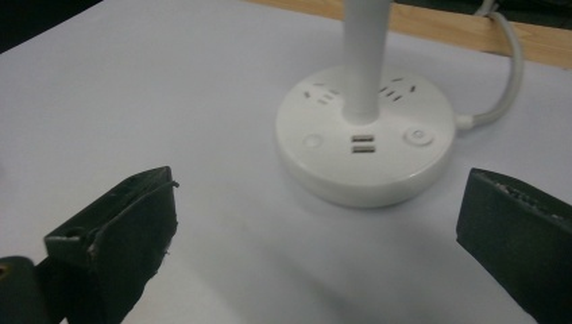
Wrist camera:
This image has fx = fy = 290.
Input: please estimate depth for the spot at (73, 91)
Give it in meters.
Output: 0.321 meters
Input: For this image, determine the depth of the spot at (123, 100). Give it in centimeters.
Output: 29.5 centimeters
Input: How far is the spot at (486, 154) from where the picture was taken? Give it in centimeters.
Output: 19.5 centimeters
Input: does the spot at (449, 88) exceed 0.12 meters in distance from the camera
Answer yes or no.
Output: yes
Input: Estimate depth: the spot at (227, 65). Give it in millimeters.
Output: 307 millimeters
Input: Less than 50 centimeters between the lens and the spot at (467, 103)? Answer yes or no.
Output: yes
